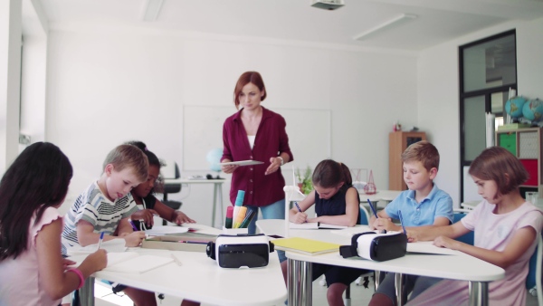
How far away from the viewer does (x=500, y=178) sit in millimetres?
1599

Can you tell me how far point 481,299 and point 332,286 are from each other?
0.86 m

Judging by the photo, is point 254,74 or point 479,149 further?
point 479,149

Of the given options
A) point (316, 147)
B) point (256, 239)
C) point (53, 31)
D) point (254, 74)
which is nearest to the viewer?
point (256, 239)

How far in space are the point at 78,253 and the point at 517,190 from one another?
5.10 ft

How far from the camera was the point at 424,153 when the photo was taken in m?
2.03

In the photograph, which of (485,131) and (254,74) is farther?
(485,131)

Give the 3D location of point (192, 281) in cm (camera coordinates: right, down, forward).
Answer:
(-21, 33, 116)

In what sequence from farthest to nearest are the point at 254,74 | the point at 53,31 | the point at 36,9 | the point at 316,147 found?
the point at 316,147
the point at 53,31
the point at 36,9
the point at 254,74

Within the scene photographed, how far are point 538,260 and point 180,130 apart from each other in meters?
5.37

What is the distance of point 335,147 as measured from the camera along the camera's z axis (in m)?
7.19

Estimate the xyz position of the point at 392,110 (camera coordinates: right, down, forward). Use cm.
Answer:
(205, -71, 758)

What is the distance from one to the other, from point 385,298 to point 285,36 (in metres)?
5.54

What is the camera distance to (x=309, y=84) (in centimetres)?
707

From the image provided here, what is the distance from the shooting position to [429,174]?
2.02 meters

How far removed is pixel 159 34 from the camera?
20.8ft

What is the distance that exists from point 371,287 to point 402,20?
12.5 feet

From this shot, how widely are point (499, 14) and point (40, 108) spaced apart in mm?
5853

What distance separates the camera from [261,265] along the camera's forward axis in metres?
1.29

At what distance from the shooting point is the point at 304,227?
209 cm

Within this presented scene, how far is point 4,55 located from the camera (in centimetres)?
328

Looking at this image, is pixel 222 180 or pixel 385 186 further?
pixel 385 186

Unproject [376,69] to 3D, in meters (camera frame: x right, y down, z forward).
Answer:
(1.77, -1.40, 7.49)
